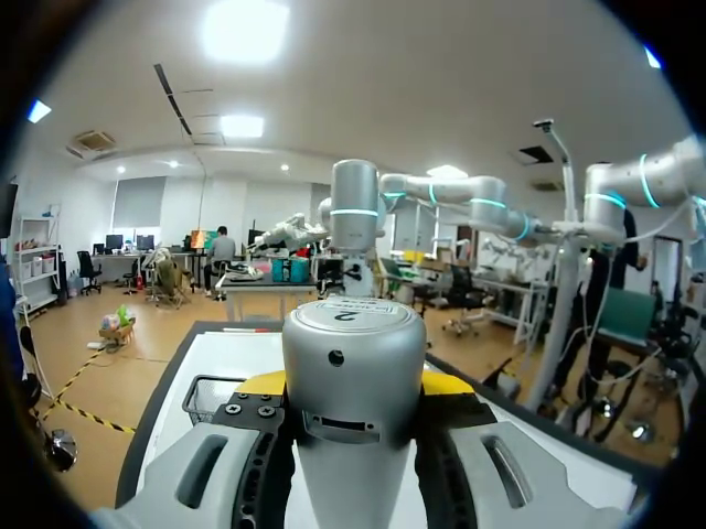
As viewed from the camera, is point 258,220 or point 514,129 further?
point 258,220

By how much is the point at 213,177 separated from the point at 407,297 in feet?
15.525

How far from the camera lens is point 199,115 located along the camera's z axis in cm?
190.6

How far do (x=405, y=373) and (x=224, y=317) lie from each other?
3276 mm

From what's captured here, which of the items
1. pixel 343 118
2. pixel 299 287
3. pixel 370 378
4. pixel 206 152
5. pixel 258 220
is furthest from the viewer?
pixel 258 220

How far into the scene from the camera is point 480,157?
2.969 metres

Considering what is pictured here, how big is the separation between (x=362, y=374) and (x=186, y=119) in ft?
11.628

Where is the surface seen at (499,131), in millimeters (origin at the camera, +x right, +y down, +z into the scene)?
(1732, -1747, 2106)

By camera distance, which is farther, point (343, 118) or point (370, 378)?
point (343, 118)

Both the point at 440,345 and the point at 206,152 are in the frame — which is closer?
the point at 440,345

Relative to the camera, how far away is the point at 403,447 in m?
0.073

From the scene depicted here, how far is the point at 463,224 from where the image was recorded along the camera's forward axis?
4878 mm

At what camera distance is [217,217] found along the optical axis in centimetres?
413.6

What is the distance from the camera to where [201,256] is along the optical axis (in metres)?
3.747

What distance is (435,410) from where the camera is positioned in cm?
6.8

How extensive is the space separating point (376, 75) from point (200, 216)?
4.277 metres

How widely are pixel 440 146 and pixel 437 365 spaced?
3354 millimetres

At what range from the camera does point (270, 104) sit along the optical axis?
2.043 meters

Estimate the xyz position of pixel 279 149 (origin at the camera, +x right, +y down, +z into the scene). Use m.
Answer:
(-1.345, -2.105, 3.414)

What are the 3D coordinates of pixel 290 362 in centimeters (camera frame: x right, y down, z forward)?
(-2.3, 3.0, 7.3)

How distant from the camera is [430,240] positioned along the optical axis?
5131 mm

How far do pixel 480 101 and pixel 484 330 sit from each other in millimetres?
2973

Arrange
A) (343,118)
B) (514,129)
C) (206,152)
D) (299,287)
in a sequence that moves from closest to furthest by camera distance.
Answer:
1. (299,287)
2. (514,129)
3. (343,118)
4. (206,152)
